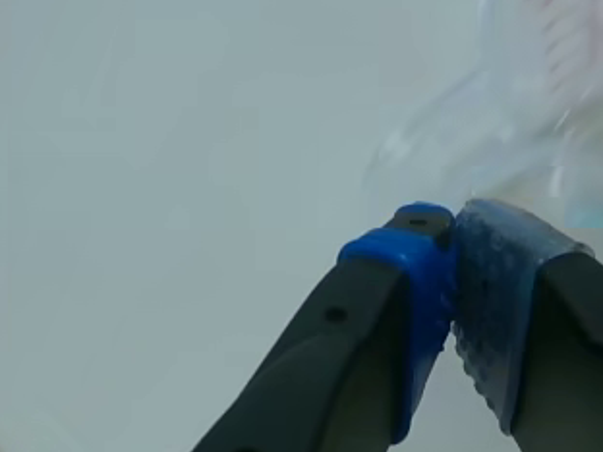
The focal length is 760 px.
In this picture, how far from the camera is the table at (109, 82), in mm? About 332mm.
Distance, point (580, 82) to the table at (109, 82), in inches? About 8in.
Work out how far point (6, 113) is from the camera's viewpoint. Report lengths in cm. About 34cm.
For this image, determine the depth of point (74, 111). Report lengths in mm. About 329mm.
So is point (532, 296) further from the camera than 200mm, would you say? No.
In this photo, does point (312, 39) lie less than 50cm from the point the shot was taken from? Yes.
